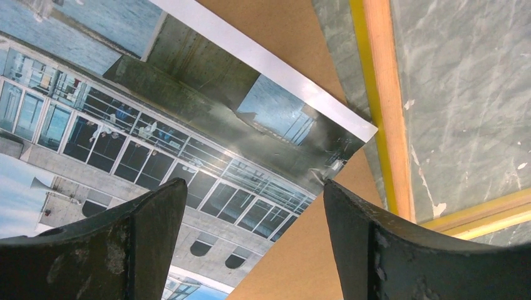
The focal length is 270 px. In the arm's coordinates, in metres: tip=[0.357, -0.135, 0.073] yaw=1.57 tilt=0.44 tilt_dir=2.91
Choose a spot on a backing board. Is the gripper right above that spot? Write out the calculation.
Backing board: at (275, 24)
Going straight down, the gripper lands at: (249, 140)
Gap right in the picture ~ 0.018 m
Gap up in the picture ~ 0.078 m
Picture right, in the arm's axes = (cos(yaw), sin(yaw)) = (cos(1.57), sin(1.57)) = (0.001, 1.000)
Picture up, in the arm's axes = (-sin(yaw), cos(yaw)) = (-1.000, 0.001)
Move = gap right * picture right + gap up * picture up = 0.018 * (0.001, 1.000) + 0.078 * (-1.000, 0.001) = (-0.078, 0.018) m
Target = tip + move = (0.357, -0.135) + (-0.078, 0.018) = (0.279, -0.117) m
Length of the move = sqrt((-0.078)**2 + 0.018**2) = 0.080 m
Lined up (within 0.02 m)? 0.080 >= 0.02, so no
